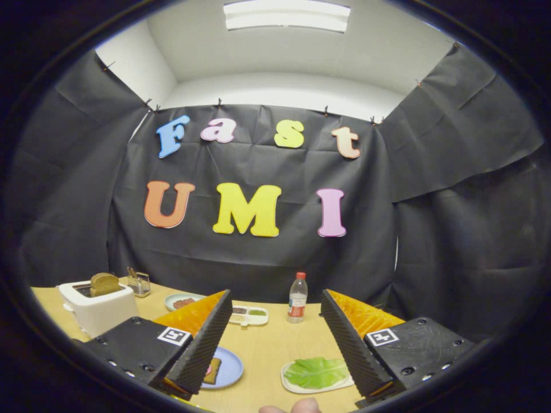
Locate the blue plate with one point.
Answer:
(231, 369)

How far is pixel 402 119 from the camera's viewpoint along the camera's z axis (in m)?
0.872

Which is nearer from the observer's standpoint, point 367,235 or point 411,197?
point 411,197

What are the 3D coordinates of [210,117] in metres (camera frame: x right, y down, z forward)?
(-0.473, -0.737, 1.126)

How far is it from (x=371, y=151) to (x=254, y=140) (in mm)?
804

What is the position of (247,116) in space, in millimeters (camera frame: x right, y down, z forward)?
(-207, -729, 1145)

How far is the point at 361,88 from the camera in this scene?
1405mm

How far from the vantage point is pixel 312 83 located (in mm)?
1368

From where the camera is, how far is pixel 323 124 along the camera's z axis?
3.907 feet

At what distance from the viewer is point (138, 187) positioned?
92.0 cm

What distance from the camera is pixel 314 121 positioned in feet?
3.898

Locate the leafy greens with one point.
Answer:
(316,372)

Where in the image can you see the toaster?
(97, 308)

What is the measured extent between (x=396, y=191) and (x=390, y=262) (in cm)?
50.7

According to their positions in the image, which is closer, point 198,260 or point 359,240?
point 198,260

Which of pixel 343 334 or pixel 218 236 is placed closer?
pixel 343 334

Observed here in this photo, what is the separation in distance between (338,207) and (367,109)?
1.117 metres

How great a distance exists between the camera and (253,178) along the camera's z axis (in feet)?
3.436

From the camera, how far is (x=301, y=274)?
0.597 metres

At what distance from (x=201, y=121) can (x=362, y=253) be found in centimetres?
145.2
